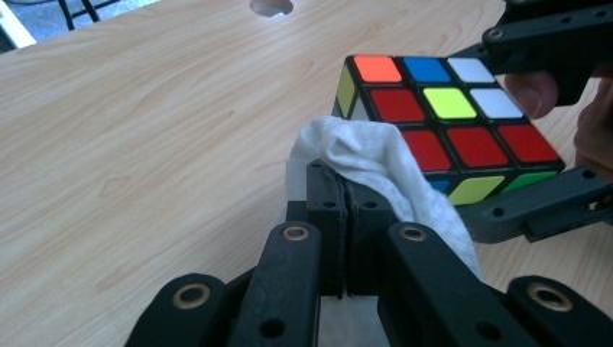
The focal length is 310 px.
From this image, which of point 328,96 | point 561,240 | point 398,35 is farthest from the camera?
point 398,35

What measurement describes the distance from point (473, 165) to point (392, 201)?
27mm

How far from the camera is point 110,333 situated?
0.16 meters

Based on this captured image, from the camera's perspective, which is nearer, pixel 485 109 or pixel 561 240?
pixel 485 109

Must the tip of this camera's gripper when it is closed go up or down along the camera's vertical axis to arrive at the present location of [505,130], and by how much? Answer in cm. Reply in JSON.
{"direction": "up", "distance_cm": 2.1}

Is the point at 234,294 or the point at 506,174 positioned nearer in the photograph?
the point at 234,294

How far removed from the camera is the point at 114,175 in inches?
8.46

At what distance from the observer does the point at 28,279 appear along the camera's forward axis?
0.568 feet

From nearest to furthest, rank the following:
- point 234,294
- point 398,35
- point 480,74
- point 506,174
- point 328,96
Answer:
point 234,294 → point 506,174 → point 480,74 → point 328,96 → point 398,35

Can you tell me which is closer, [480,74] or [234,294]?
[234,294]

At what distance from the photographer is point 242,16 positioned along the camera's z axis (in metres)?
0.34

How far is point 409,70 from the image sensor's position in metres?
0.11

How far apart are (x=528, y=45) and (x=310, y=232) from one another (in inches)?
4.88

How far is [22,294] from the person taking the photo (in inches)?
6.65

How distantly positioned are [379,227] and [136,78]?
0.897 ft

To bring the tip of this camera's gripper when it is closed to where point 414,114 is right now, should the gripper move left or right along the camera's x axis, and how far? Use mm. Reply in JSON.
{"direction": "right", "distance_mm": 24}

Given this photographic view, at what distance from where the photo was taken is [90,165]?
0.715ft

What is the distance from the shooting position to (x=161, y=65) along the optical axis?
0.930 feet

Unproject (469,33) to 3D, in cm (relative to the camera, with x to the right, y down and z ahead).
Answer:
(18.6, -16.0, 35.6)

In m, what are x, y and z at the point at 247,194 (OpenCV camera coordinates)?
(-0.040, 0.014, 0.214)

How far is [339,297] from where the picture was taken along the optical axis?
0.265 feet

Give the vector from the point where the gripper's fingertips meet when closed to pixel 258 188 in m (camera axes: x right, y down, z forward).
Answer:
(-0.043, 0.003, 0.104)

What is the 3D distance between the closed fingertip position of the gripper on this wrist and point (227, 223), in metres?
0.11

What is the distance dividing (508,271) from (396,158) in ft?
0.55

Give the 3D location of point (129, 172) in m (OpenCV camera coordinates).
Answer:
(-0.123, -0.001, 0.217)

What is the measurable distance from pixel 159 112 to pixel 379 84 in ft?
0.67

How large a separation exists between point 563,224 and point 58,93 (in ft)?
1.10
